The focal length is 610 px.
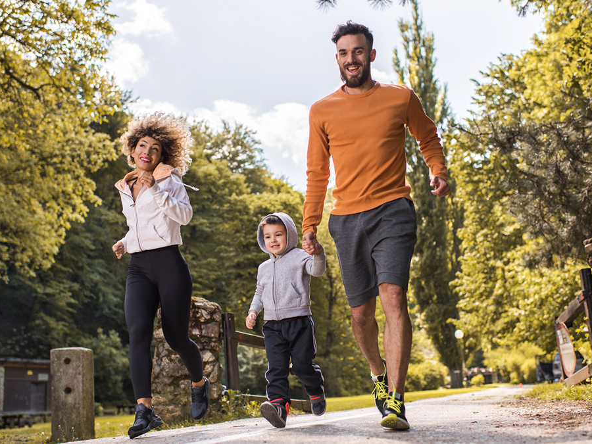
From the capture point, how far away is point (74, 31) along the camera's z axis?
12685 millimetres

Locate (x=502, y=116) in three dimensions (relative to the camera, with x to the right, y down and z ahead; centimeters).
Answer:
(525, -270, 1542)

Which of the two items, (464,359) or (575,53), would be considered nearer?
(575,53)

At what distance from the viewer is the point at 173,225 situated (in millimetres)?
3952

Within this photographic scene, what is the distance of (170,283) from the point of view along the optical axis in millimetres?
3899

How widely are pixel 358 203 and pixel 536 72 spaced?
1308 cm

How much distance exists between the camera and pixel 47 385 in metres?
27.0

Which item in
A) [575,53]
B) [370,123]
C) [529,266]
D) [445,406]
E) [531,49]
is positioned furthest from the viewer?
[531,49]

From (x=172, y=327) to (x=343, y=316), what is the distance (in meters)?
28.0

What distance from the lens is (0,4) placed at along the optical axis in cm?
1162

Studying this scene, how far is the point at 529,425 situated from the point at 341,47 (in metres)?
2.47

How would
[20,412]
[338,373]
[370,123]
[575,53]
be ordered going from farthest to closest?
1. [338,373]
2. [20,412]
3. [575,53]
4. [370,123]

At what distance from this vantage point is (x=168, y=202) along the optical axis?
3858mm

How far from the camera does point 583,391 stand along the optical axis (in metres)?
6.00

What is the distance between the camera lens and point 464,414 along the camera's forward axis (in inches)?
182

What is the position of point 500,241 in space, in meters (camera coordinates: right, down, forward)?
(6.47, 0.62, 19.10)

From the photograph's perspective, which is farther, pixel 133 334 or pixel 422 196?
pixel 422 196

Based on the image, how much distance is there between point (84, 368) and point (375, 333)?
326 centimetres

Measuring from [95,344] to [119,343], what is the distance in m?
1.33

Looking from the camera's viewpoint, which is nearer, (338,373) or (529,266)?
(529,266)

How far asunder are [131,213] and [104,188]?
27.7 meters

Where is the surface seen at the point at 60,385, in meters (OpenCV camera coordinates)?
(-2.21, 1.53, 5.69)

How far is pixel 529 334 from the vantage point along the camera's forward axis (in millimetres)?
17274
